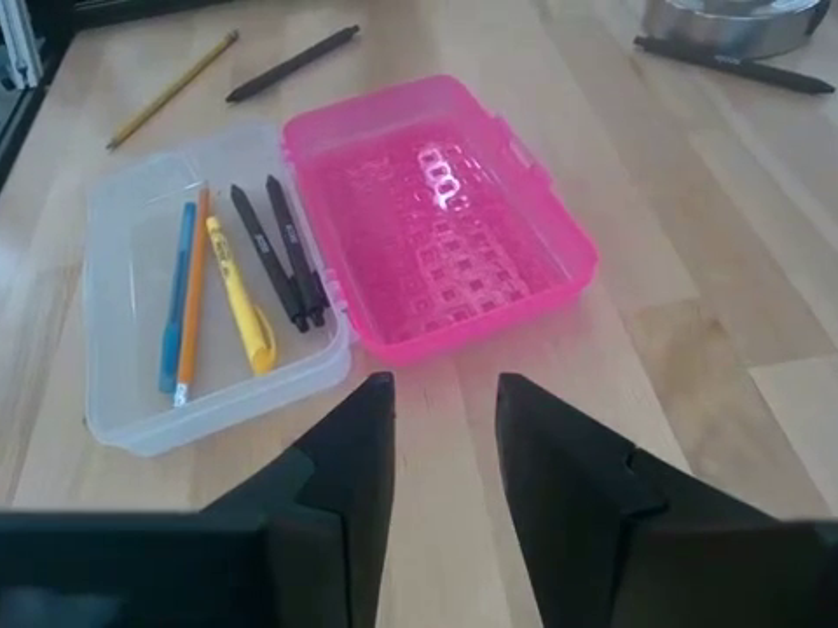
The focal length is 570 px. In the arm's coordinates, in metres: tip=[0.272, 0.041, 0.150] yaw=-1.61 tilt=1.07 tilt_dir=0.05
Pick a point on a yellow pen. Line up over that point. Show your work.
Yellow pen: at (254, 328)
Where the gripper would land: (481, 606)
Error right in the picture ≈ -0.110 m
Error up in the picture ≈ 0.137 m
Picture right, in the arm's axes = (cos(yaw), sin(yaw)) = (cos(-1.61), sin(-1.61)) = (-0.039, -0.999)
Picture up, in the arm's axes = (-sin(yaw), cos(yaw)) = (0.999, -0.039)
Move = error right * picture right + error up * picture up = -0.110 * (-0.039, -0.999) + 0.137 * (0.999, -0.039) = (0.141, 0.105) m
New position = tip + move = (0.272, 0.041) + (0.141, 0.105) = (0.413, 0.146) m
Length of the move = sqrt(0.141^2 + 0.105^2) = 0.176 m
Lined up already (within 0.02 m)? 0.176 >= 0.02, so no
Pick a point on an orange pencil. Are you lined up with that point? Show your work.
Orange pencil: at (192, 306)
Where the gripper would land: (481, 606)
Error right in the picture ≈ -0.156 m
Error up in the picture ≈ 0.164 m
Picture right, in the arm's axes = (cos(yaw), sin(yaw)) = (cos(-1.61), sin(-1.61)) = (-0.039, -0.999)
Picture up, in the arm's axes = (-sin(yaw), cos(yaw)) = (0.999, -0.039)
Move = error right * picture right + error up * picture up = -0.156 * (-0.039, -0.999) + 0.164 * (0.999, -0.039) = (0.170, 0.149) m
New position = tip + move = (0.272, 0.041) + (0.170, 0.149) = (0.442, 0.190) m
Length of the move = sqrt(0.170^2 + 0.149^2) = 0.226 m
Lined up (within 0.02 m)? 0.226 >= 0.02, so no
